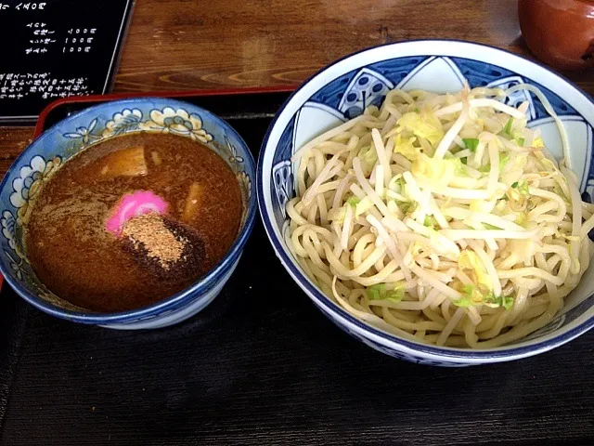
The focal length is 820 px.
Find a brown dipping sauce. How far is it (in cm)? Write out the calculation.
Position in the image: (94, 200)
Endpoints: (31, 263), (233, 176)
Span in pixels = √((233 − 31)² + (263 − 176)²) = 220 px
Real span ≈ 12.3 cm
Depth = focal length × real span / span in pixels = 820 × 12.3 / 220 = 45.8 cm
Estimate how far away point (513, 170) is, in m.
0.42
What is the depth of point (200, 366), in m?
0.43
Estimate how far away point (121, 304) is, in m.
0.42
